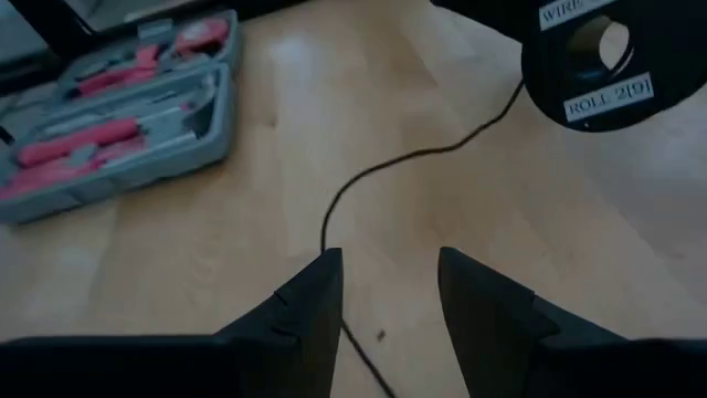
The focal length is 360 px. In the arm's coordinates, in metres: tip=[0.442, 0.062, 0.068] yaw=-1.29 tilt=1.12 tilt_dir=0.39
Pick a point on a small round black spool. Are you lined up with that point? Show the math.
Small round black spool: at (568, 73)
Going straight down, the gripper lands at: (414, 345)
Offset right in the picture ~ 0.081 m
Offset up in the picture ~ 0.083 m
Picture right, in the arm's axes = (cos(yaw), sin(yaw)) = (cos(-1.29), sin(-1.29)) = (0.277, -0.961)
Picture up, in the arm's axes = (-sin(yaw), cos(yaw)) = (0.961, 0.277)
Move = offset right * picture right + offset up * picture up = 0.081 * (0.277, -0.961) + 0.083 * (0.961, 0.277) = (0.102, -0.055) m
Goal = tip + move = (0.442, 0.062) + (0.102, -0.055) = (0.544, 0.007) m
Distance to move = sqrt(0.102**2 + (-0.055)**2) = 0.116 m
Lined up (within 0.02 m)? 0.116 >= 0.02, so no
